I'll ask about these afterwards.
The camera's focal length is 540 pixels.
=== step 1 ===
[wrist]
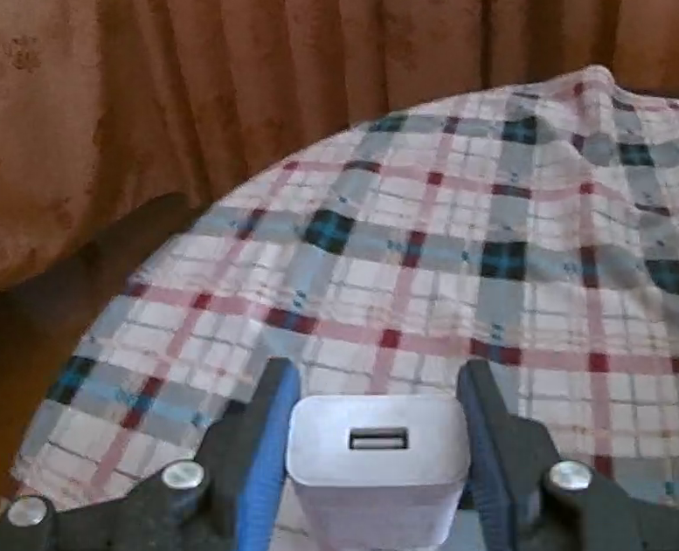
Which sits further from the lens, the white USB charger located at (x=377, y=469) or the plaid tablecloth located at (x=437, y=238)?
the plaid tablecloth

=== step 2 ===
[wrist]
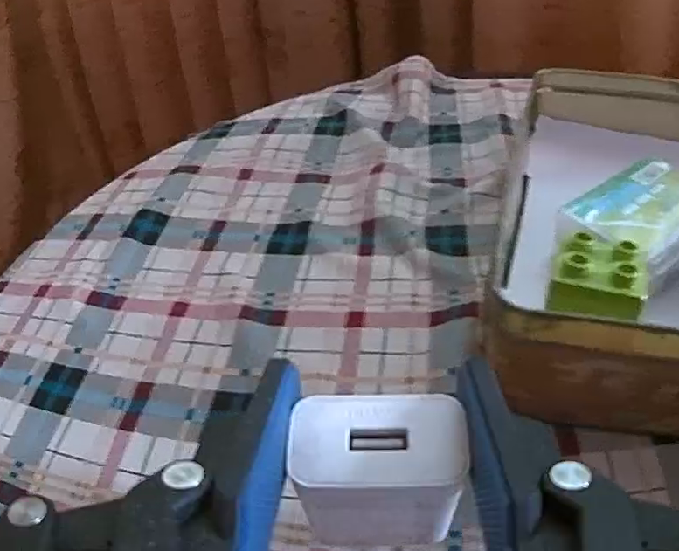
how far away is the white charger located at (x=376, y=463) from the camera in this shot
about 99 millimeters

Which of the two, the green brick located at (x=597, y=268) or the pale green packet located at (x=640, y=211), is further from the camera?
the pale green packet

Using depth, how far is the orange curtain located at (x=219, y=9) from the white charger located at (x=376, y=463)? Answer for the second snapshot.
about 721 millimeters

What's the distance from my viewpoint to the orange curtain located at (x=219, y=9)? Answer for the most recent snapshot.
about 668 millimeters

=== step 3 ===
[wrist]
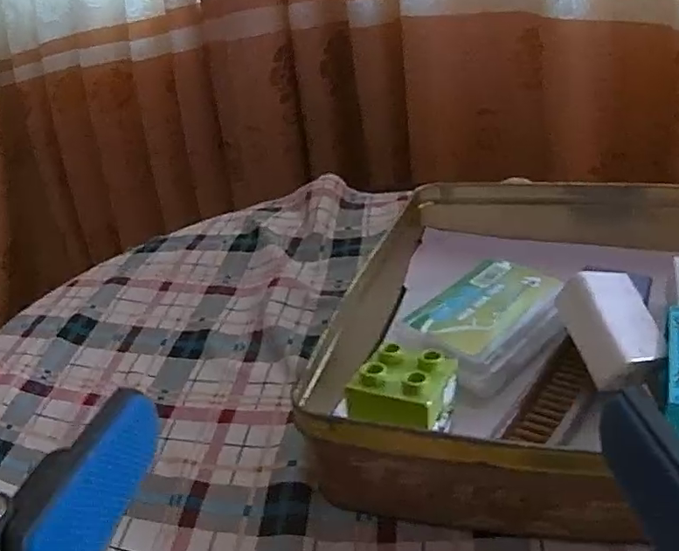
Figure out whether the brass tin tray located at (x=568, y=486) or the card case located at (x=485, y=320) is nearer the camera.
the brass tin tray

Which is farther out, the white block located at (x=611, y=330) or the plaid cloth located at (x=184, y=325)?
the plaid cloth

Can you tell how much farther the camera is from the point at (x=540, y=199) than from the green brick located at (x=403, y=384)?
about 127 millimeters

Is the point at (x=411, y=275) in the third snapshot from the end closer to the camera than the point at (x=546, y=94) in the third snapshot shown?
yes

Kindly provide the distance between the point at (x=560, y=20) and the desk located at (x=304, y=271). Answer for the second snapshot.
about 445 millimeters

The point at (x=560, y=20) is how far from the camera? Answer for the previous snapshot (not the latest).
about 496 millimeters

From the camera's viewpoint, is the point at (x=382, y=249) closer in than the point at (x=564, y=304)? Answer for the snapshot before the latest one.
no

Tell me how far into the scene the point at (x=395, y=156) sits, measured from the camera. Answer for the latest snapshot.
about 634 millimeters

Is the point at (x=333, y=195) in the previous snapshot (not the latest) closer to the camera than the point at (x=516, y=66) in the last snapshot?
yes

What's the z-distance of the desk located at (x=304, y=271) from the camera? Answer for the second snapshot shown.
about 252 millimeters

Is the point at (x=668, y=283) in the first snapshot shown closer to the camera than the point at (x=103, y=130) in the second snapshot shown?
yes

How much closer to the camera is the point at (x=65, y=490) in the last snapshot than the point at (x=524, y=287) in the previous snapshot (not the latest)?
139 millimeters

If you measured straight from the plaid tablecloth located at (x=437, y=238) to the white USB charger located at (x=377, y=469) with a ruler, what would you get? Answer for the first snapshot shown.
about 164 millimeters

